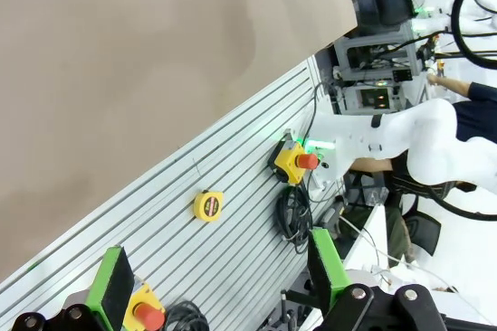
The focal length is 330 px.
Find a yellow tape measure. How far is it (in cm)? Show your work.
Location: (210, 205)
Opposite edges: (205, 220), (209, 191)
Size in pixels = sqrt((209 - 205)**2 + (220 - 191)**2) = 29 px
Real size ~ 5.8 cm
Distance from the camera = focal length * real size / size in pixels = 330 * 5.8 / 29 = 66.0 cm
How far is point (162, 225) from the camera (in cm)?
58.5
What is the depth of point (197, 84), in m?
0.442
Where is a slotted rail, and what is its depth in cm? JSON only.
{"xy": [222, 166], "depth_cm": 68.2}
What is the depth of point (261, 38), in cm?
53.0
